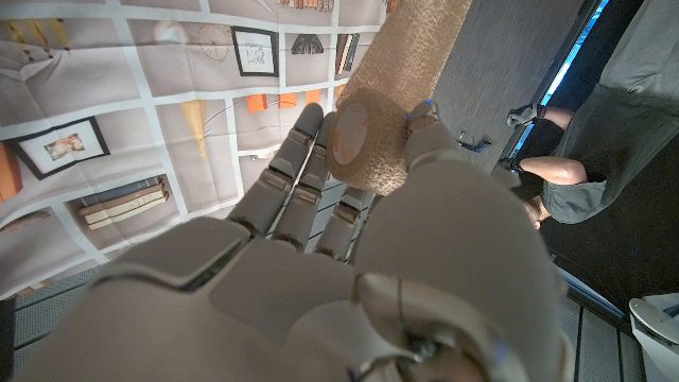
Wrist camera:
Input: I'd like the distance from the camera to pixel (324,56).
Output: about 71.7 cm
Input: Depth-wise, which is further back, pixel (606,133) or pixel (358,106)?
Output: pixel (606,133)
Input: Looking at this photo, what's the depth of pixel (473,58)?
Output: about 172.9 cm
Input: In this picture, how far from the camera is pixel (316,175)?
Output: about 12.9 cm
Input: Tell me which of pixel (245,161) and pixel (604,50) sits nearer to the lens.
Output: pixel (245,161)
